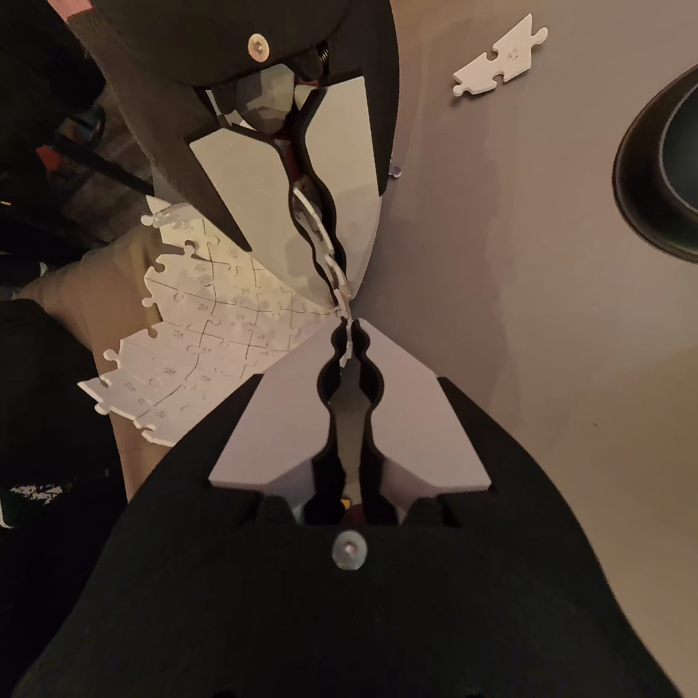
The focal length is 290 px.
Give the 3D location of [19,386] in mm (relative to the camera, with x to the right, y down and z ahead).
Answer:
(-259, 30, 230)

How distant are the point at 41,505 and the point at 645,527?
0.368 m

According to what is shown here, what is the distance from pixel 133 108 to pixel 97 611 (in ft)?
0.406

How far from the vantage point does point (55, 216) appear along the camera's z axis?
53.44 inches

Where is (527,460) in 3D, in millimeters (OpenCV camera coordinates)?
(42, 26, 69)

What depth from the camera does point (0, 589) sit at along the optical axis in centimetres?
18.9

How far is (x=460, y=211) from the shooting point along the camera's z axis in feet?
0.531

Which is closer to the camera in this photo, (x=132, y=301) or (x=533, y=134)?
(x=533, y=134)

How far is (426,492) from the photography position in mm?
63

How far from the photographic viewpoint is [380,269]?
179mm

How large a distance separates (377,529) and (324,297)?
115mm

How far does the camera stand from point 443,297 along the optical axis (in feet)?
0.538

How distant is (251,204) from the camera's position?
0.371 feet

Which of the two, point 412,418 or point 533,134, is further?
point 533,134

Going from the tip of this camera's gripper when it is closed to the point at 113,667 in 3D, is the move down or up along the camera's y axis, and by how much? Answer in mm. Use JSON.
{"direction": "down", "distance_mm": 56}

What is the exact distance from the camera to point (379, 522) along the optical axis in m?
0.172

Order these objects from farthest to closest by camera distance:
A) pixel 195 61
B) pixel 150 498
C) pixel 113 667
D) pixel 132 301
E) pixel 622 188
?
1. pixel 132 301
2. pixel 622 188
3. pixel 195 61
4. pixel 150 498
5. pixel 113 667

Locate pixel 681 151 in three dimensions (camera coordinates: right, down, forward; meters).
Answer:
(0.133, -0.079, 0.117)

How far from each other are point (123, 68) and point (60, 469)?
0.280 meters

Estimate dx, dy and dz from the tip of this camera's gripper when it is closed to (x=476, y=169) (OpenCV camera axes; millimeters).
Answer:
(69, -83, 7)

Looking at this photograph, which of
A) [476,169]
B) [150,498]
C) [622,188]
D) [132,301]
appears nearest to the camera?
[150,498]

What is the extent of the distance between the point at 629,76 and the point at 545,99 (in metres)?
0.032

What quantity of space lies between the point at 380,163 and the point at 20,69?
24.6cm

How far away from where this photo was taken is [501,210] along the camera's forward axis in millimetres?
154

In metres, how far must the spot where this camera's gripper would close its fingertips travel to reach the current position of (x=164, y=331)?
0.114

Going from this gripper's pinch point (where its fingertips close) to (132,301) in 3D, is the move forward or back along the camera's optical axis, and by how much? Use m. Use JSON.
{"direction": "forward", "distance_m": 0.121}

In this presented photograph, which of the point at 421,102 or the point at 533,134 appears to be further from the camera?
the point at 421,102
